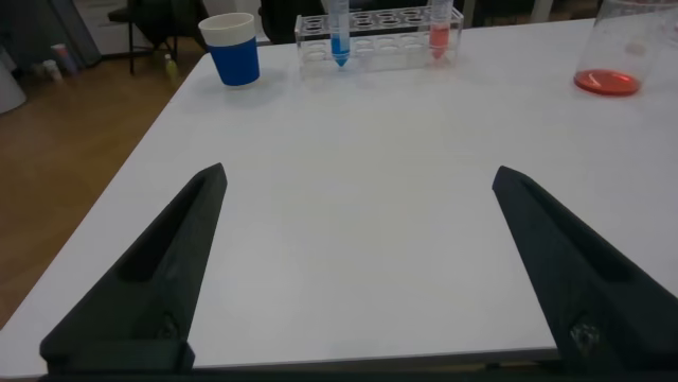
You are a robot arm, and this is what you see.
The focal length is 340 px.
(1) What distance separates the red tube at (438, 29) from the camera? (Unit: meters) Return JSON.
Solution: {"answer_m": 0.49}
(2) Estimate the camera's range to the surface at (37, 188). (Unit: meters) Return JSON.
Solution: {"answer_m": 1.57}
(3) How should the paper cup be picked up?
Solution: Grip it gently around its sides so that it doesn't get crushed.
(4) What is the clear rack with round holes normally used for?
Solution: Holding test tubes upright
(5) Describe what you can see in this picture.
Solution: Two dark gripper fingers reach over a white table holding a blue and white cup, a clear rack with tubes of blue and red liquid, and a clear container with some red liquid in it.
